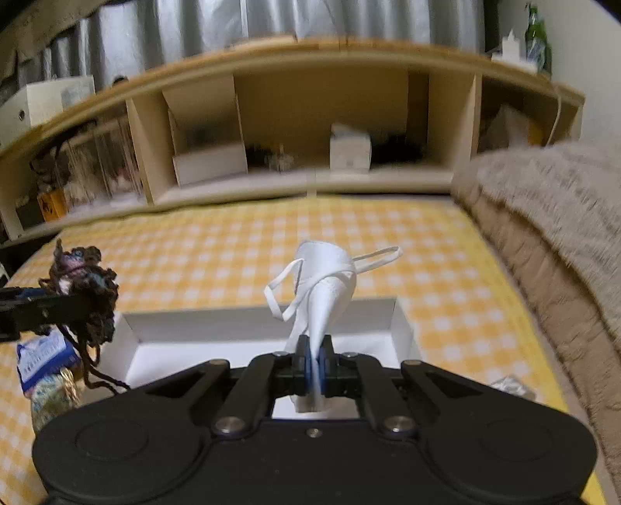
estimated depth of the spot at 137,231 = 49.7 cm
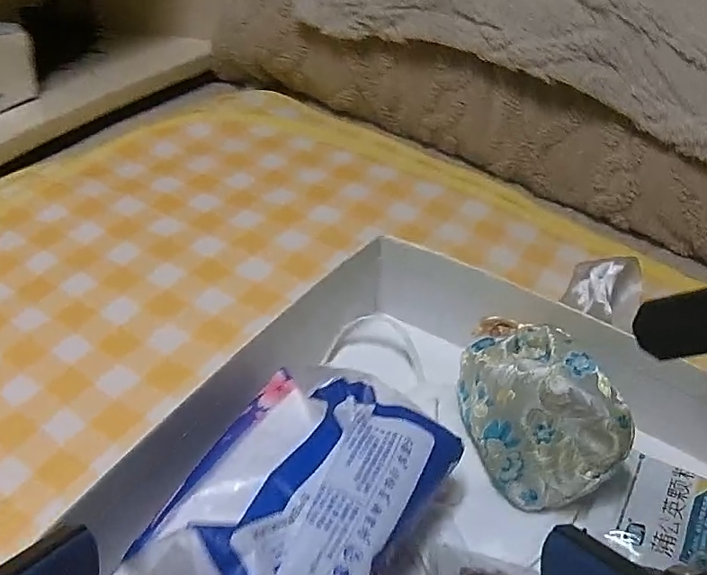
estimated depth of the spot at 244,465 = 24.2 cm
